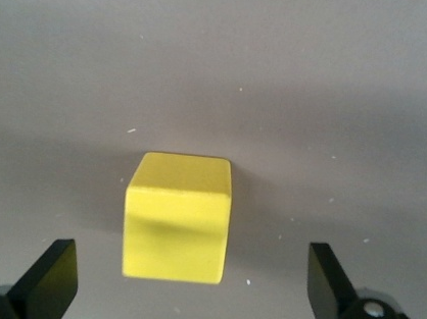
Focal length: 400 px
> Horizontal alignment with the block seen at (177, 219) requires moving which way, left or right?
left
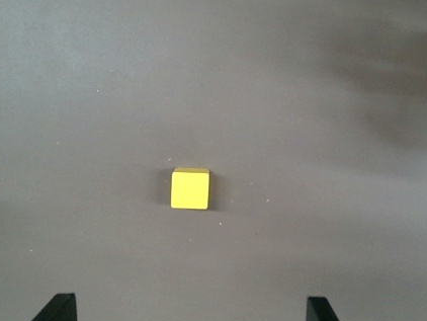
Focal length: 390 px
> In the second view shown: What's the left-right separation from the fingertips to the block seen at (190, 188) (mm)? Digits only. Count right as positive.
-26
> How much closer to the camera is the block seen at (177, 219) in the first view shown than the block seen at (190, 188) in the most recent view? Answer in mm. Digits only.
339
